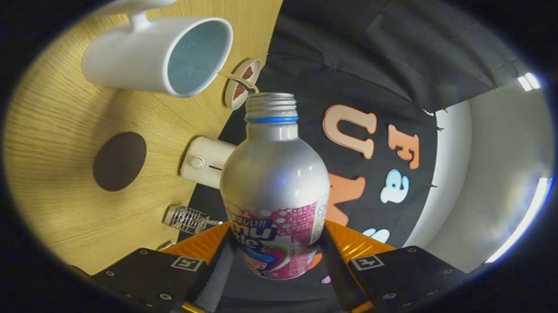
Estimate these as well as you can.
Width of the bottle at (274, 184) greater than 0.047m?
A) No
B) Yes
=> B
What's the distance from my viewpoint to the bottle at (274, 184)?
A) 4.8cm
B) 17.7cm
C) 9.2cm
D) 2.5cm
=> C
